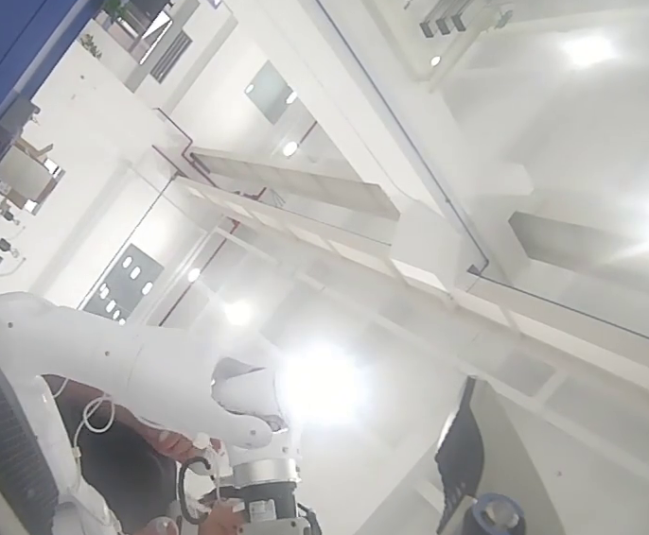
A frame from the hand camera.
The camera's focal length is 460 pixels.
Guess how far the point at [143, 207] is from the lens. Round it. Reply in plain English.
The point at [143, 207] lies at roughly 7.8 meters from the camera.

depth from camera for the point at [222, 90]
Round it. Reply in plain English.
The estimated depth of the point at [222, 90] from the camera is 7.8 meters.

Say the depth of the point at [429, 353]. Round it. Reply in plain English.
Seen from the camera, the point at [429, 353] lies at a depth of 6.1 meters.

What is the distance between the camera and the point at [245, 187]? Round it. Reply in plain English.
The camera sees the point at [245, 187] at a depth of 8.6 meters.

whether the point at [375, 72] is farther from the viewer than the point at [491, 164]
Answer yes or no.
no

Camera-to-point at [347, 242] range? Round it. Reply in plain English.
The estimated depth of the point at [347, 242] from the camera is 6.6 meters.

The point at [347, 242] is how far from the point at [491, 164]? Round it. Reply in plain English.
From the point at [491, 164] to the point at [347, 242] it is 1.9 meters.

